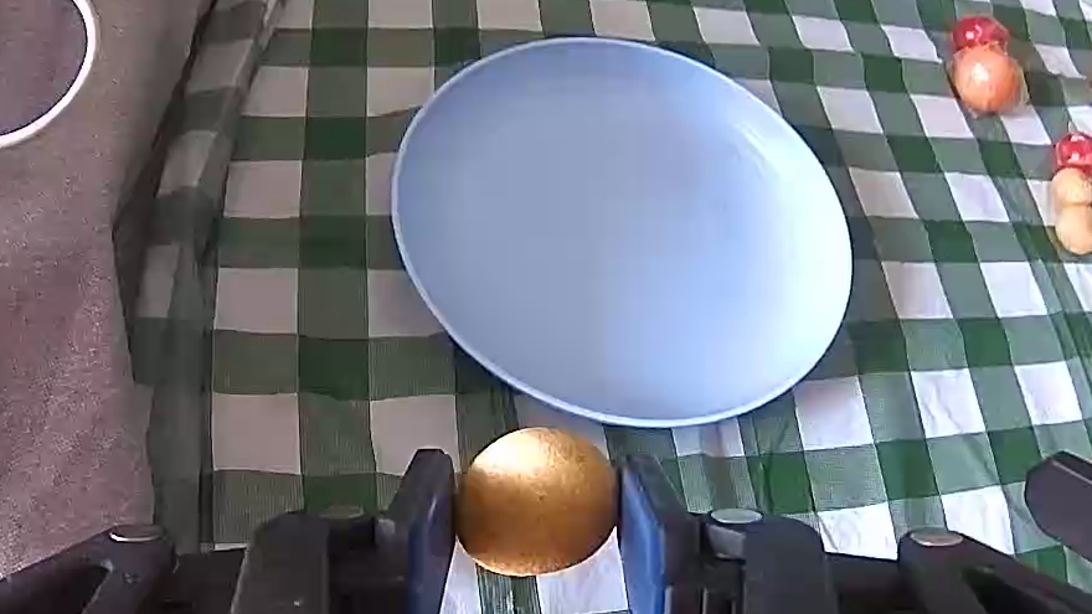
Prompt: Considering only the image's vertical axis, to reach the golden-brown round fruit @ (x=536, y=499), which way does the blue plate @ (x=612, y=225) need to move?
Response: down

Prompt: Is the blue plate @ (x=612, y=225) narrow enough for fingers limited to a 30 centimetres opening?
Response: yes

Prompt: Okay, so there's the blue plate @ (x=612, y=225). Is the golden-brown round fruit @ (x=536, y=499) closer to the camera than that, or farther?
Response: closer

